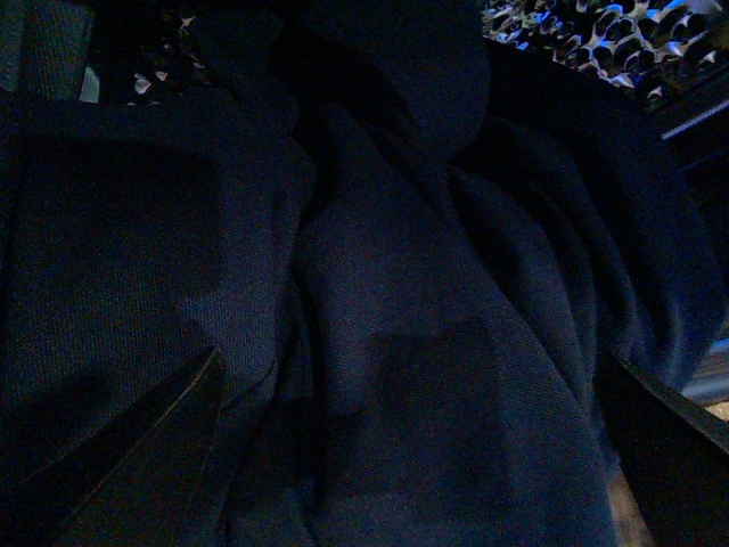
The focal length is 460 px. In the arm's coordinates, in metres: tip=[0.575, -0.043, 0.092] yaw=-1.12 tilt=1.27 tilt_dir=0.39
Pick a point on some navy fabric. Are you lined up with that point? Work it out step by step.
Navy fabric: pixel (399, 343)
Where the gripper would land, going straight down: (378, 423)
Error right in the picture: about 0.005 m
Error up in the picture: about 0.022 m
Picture right, in the arm's axes = (cos(yaw), sin(yaw)) = (cos(-1.12), sin(-1.12)) = (0.436, -0.900)
Picture up, in the arm's axes = (-sin(yaw), cos(yaw)) = (0.900, 0.436)
Move = error right * picture right + error up * picture up = 0.005 * (0.436, -0.900) + 0.022 * (0.900, 0.436) = (0.022, 0.005) m
Goal = tip + move = (0.575, -0.043) + (0.022, 0.005) = (0.597, -0.038) m
Distance to move = sqrt(0.022^2 + 0.005^2) = 0.023 m
Lined up (within 0.02 m)? 0.023 >= 0.02, so no
